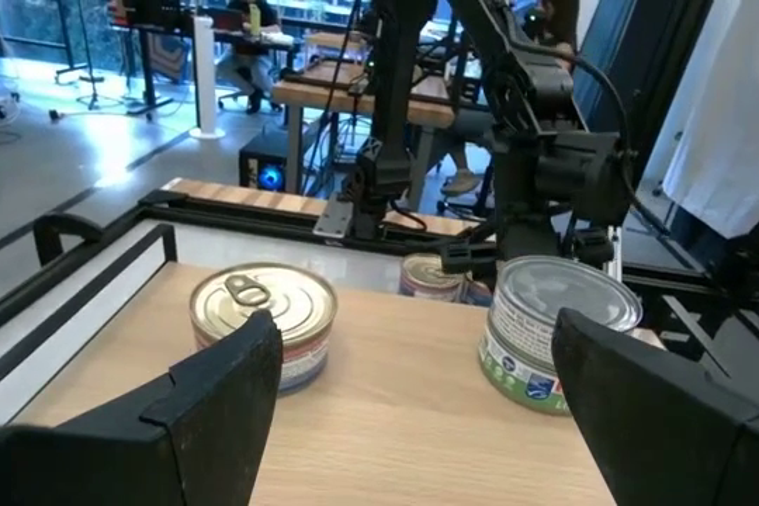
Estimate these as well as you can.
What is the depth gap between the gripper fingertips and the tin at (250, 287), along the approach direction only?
16.7 centimetres
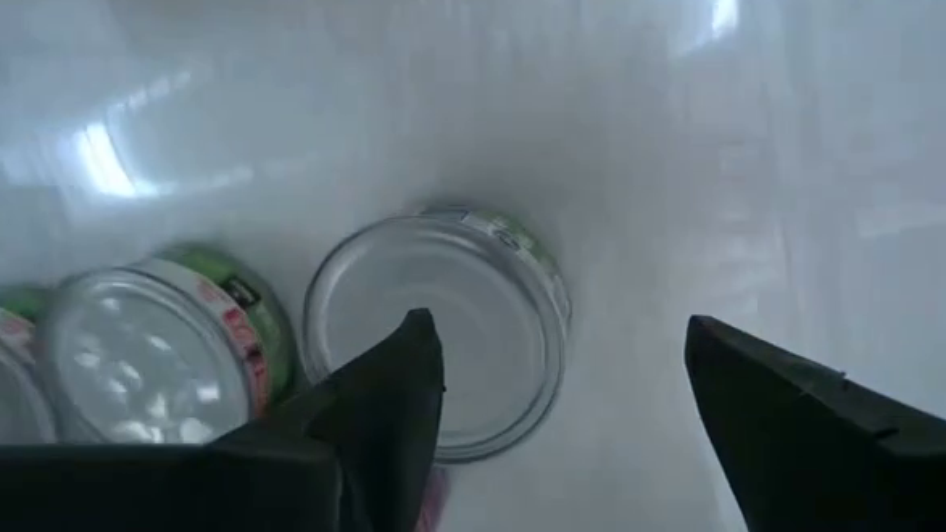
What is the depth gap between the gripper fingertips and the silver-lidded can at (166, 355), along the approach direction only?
6.2 centimetres
